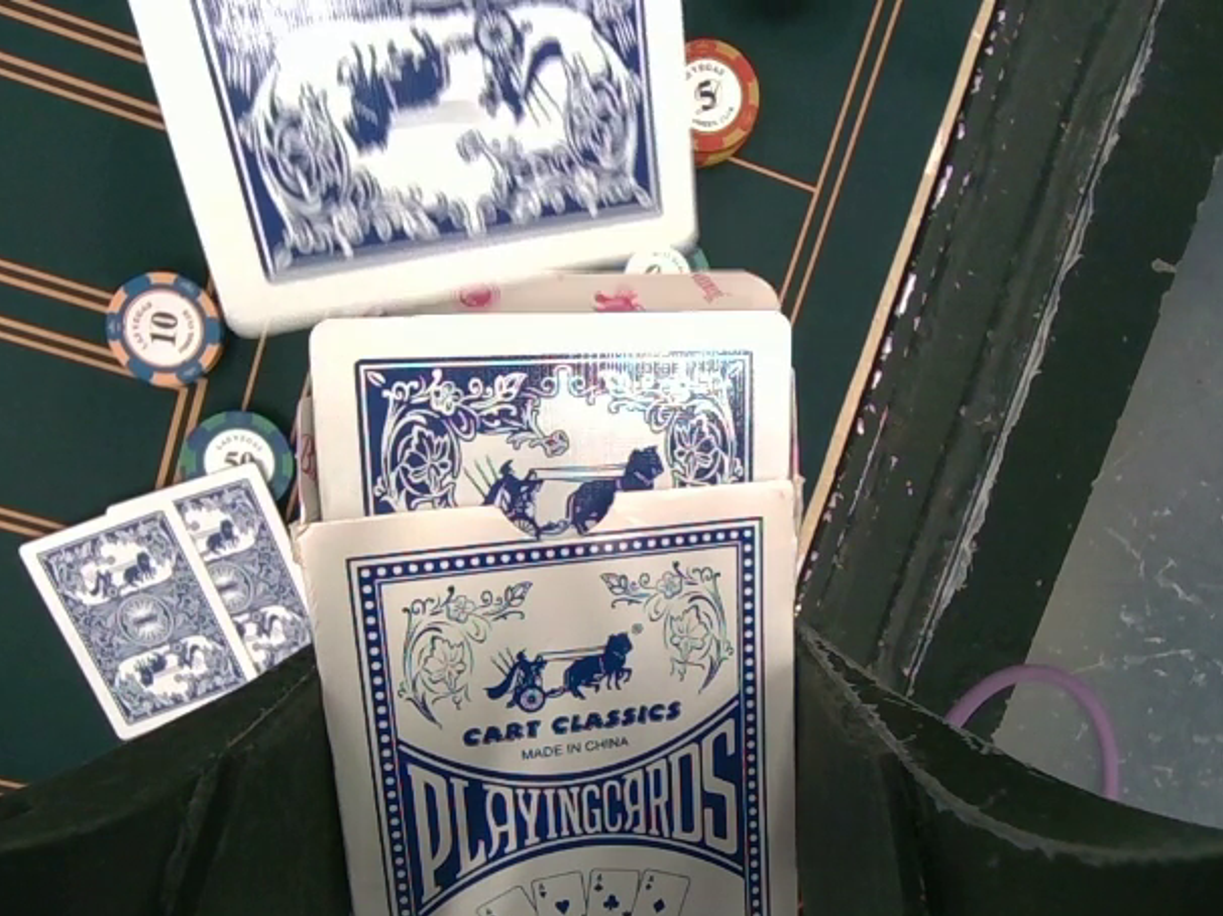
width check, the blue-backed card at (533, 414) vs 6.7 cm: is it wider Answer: no
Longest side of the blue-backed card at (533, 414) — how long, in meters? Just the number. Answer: 0.061
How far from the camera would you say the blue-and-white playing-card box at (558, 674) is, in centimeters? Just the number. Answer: 11.4
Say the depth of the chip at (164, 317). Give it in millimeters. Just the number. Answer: 312
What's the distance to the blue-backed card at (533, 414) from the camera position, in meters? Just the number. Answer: 0.110
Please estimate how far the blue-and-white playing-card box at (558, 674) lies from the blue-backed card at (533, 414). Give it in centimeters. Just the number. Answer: 3.4
